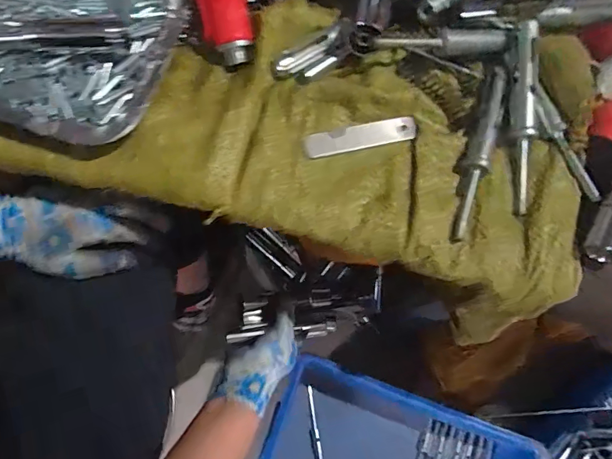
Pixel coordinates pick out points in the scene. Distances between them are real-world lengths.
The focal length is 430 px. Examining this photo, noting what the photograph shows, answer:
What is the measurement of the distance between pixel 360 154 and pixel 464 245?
10.0 centimetres

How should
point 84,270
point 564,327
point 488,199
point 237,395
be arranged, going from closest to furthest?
1. point 488,199
2. point 84,270
3. point 237,395
4. point 564,327

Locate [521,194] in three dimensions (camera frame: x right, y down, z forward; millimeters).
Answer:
(154, -25, 334)

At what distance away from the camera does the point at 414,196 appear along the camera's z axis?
0.33 meters

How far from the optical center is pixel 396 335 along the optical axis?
0.86 m

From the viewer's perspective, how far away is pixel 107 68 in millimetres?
318

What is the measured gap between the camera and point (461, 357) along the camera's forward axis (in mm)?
829

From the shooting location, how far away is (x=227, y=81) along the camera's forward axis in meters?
0.35

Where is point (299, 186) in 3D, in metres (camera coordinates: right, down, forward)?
(-0.005, -0.031, 0.321)

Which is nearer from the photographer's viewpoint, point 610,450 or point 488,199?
point 488,199

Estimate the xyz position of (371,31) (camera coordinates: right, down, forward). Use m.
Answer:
(0.048, -0.151, 0.343)

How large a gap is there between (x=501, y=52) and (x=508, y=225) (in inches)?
5.57

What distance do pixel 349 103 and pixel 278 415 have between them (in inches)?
16.62

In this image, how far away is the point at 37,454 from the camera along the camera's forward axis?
1.072 ft

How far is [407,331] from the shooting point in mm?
852

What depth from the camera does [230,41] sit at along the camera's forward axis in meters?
0.33

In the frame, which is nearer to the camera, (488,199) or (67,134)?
(67,134)

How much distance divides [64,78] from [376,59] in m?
0.24

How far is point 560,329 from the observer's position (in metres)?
0.80

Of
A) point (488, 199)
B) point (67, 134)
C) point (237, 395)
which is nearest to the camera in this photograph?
point (67, 134)

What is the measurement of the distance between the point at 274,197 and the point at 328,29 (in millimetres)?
148

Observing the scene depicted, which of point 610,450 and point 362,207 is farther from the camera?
point 610,450

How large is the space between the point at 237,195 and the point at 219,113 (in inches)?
2.71
